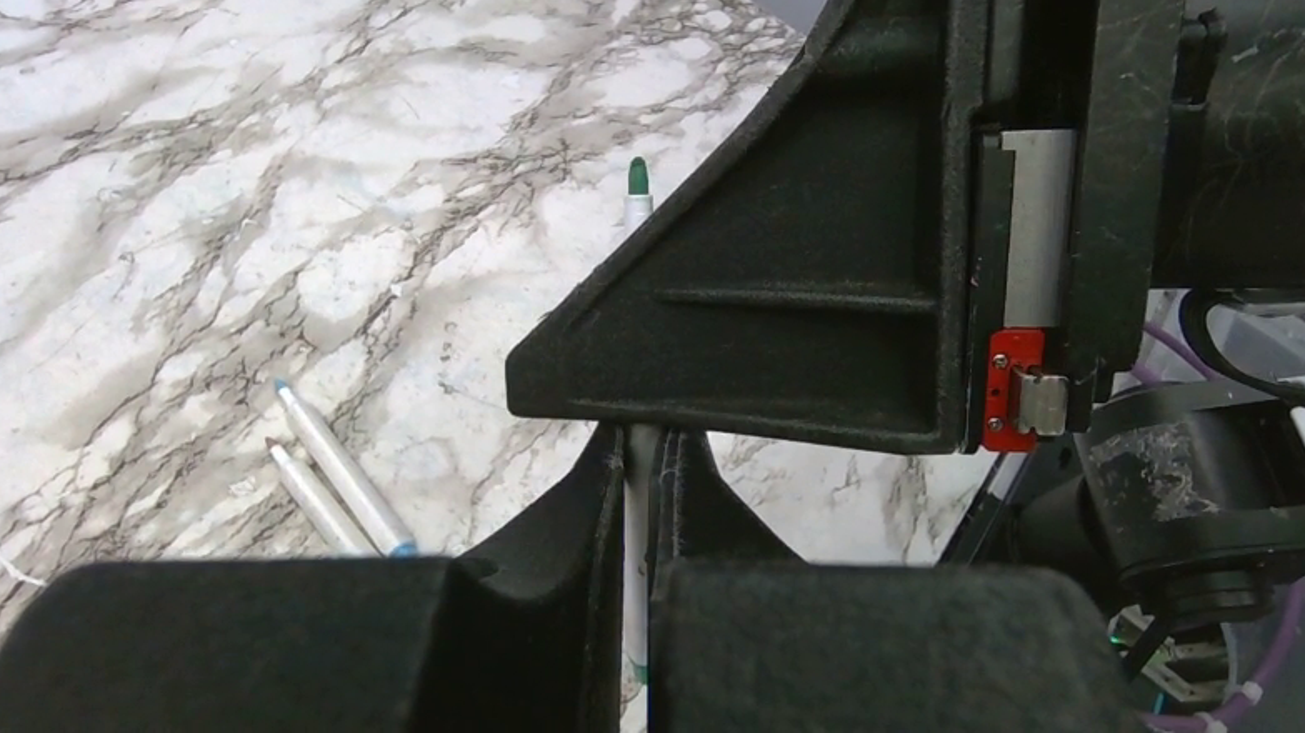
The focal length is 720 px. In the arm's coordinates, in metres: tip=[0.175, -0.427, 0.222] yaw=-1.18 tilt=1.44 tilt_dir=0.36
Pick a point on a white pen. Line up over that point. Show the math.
White pen: pixel (380, 523)
Where the gripper would land: (649, 431)
Gap right in the picture ≈ -0.088 m
Gap up in the picture ≈ 0.037 m (measured in the arm's xy plane; from this camera angle, the point appears below the landing spot)
Picture right, in the arm's axes = (cos(yaw), sin(yaw)) = (cos(-1.18), sin(-1.18)) = (0.381, -0.925)
Picture up, in the arm's axes = (-sin(yaw), cos(yaw)) = (0.925, 0.381)
Move = gap right × picture right + gap up × picture up = -0.088 × (0.381, -0.925) + 0.037 × (0.925, 0.381) = (0.001, 0.095) m
New position = tip + move = (0.175, -0.427) + (0.001, 0.095) = (0.176, -0.332) m
Length of the move = √(0.001² + 0.095²) = 0.095 m
Lined up before the move (within 0.02 m)? 0.095 ≥ 0.02, so no
